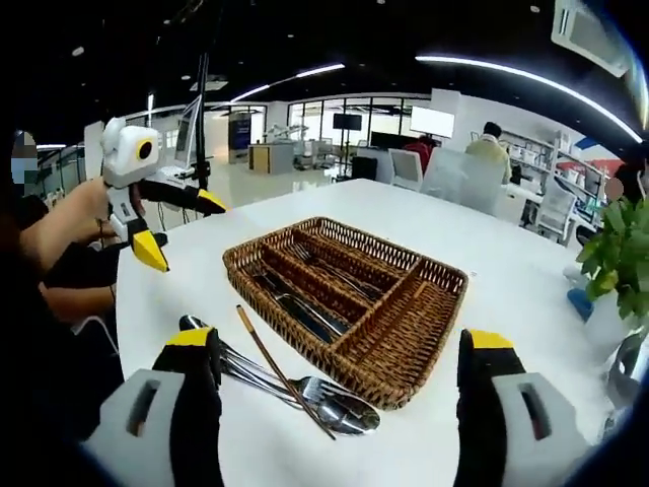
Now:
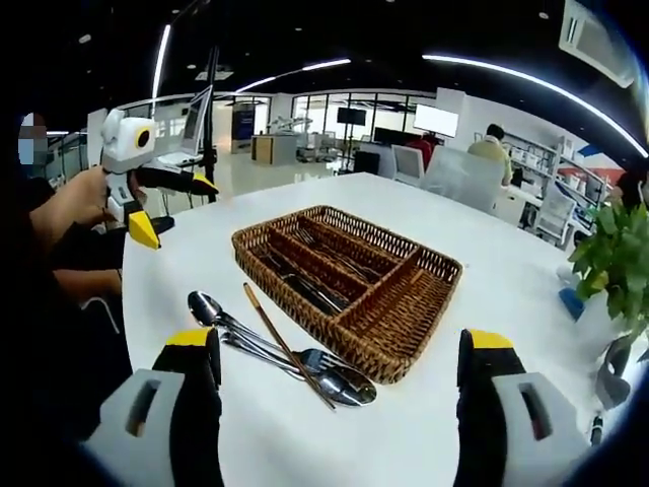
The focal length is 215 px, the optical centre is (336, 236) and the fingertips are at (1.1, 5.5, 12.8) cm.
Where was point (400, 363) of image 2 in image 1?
[403, 393]
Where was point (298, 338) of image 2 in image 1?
[294, 366]
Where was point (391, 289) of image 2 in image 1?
[394, 306]
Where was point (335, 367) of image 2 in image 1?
[334, 396]
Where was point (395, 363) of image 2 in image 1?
[399, 393]
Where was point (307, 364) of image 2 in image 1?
[304, 393]
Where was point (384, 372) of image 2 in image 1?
[388, 400]
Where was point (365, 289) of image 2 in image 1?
[365, 310]
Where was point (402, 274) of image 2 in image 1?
[404, 289]
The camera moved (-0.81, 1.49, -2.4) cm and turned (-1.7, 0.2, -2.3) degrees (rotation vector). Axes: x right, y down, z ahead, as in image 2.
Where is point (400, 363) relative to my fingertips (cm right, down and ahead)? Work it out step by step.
Match in image 1: (403, 393)
Lens distortion: too large to triangulate
Depth by eye ≈ 17.6 cm
Right of the camera ≈ 6.2 cm
Down from the camera ≈ 12.4 cm
Offset = (right, down, depth) − fingertips = (6.2, 12.4, 17.6) − (1.1, 5.5, 12.8) = (5.1, 6.9, 4.8) cm
Would closing now pinch that exact spot? no
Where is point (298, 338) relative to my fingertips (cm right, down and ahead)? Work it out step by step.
Match in image 1: (294, 366)
Lens distortion: too large to triangulate
Depth by eye ≈ 25.2 cm
Right of the camera ≈ -4.9 cm
Down from the camera ≈ 13.2 cm
Offset = (right, down, depth) − fingertips = (-4.9, 13.2, 25.2) − (1.1, 5.5, 12.8) = (-6.0, 7.7, 12.4) cm
Would closing now pinch that exact spot? no
